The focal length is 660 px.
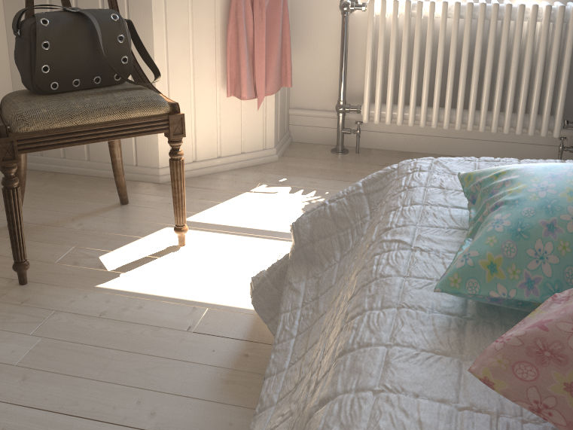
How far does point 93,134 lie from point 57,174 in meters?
0.90

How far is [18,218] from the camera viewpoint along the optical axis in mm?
1767

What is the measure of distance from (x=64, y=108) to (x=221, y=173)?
38.2 inches

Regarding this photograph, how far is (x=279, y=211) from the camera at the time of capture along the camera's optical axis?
7.64 feet

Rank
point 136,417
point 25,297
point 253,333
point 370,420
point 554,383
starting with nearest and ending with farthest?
point 554,383 → point 370,420 → point 136,417 → point 253,333 → point 25,297

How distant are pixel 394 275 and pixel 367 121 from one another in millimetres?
1951

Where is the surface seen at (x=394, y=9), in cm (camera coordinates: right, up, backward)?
(43, 81, -258)

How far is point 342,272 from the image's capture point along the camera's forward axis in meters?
1.22

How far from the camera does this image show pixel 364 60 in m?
2.85

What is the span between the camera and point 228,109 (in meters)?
2.61

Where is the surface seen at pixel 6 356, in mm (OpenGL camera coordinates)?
(-640, -321, -1551)

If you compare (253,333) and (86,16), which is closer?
(253,333)

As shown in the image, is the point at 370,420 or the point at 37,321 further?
the point at 37,321

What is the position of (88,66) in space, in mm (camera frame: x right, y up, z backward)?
(-568, 424, -1863)

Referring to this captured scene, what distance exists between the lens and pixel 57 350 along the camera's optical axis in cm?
157

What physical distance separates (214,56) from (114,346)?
1287 mm

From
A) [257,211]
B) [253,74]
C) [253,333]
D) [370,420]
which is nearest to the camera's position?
[370,420]

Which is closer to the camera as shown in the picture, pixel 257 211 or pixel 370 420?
pixel 370 420

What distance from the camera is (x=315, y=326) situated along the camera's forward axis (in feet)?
3.77

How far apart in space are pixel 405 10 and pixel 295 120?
2.38 ft

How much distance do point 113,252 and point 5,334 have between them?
458 millimetres

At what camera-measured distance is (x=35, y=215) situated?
2.26 meters

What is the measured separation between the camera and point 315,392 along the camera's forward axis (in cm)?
77
